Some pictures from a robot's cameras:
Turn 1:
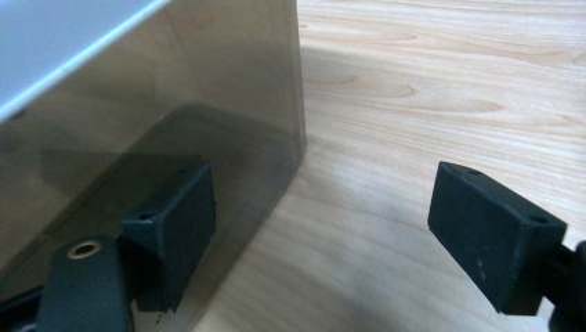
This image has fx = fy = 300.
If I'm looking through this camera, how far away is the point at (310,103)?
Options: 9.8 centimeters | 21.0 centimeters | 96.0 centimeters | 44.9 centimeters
21.0 centimeters

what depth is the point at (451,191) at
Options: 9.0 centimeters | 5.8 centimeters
9.0 centimeters

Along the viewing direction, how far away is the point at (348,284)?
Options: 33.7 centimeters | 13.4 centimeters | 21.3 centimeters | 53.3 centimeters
13.4 centimeters

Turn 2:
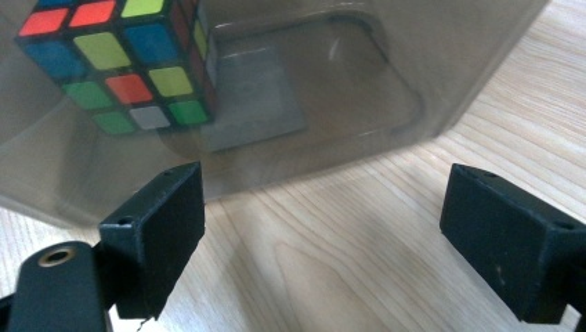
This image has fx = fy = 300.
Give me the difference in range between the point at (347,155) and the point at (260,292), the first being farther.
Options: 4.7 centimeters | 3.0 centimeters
3.0 centimeters

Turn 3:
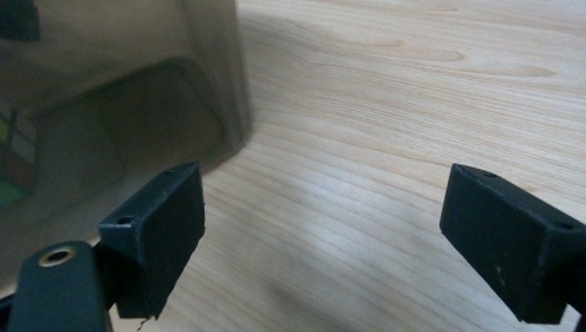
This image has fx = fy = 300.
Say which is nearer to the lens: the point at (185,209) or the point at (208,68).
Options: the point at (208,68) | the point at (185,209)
the point at (185,209)

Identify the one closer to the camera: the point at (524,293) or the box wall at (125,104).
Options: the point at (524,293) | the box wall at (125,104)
the point at (524,293)

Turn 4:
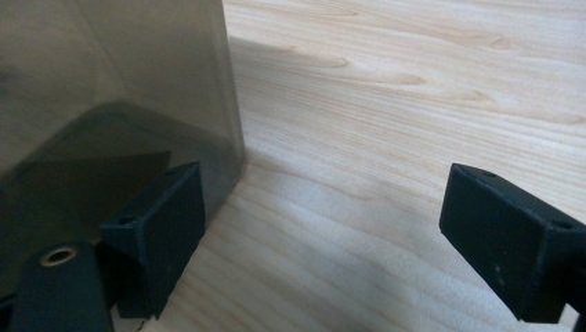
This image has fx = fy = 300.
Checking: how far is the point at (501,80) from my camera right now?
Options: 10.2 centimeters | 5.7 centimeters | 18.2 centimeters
18.2 centimeters

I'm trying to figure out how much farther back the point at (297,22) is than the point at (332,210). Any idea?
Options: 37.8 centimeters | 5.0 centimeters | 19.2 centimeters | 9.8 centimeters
9.8 centimeters

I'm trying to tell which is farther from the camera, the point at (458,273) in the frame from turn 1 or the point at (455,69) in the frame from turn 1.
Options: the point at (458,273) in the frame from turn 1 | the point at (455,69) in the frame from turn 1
the point at (455,69) in the frame from turn 1

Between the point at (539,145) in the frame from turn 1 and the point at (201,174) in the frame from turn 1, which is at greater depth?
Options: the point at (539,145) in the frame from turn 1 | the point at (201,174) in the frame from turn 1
the point at (539,145) in the frame from turn 1

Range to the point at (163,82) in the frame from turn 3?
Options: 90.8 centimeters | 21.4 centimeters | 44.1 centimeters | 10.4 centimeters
21.4 centimeters

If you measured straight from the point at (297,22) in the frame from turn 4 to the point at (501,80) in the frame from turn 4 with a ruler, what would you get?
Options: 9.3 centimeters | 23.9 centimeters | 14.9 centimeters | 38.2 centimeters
14.9 centimeters

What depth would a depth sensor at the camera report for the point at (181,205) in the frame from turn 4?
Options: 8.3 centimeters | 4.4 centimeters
8.3 centimeters

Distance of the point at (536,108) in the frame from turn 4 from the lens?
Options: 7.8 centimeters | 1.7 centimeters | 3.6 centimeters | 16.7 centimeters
16.7 centimeters

